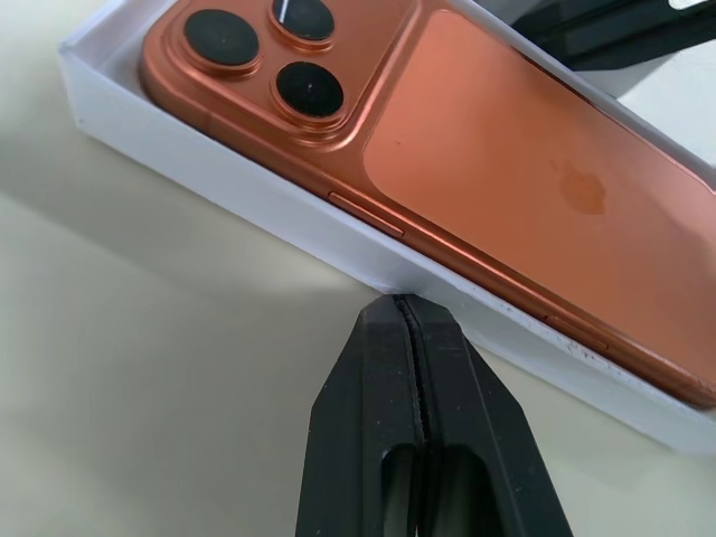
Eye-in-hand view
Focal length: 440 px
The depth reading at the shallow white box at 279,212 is 8.9cm.
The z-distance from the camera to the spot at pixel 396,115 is 9.7cm.
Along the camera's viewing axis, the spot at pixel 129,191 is 9.2cm out.
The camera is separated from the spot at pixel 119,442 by 7.8cm.
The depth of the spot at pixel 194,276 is 9.1cm.
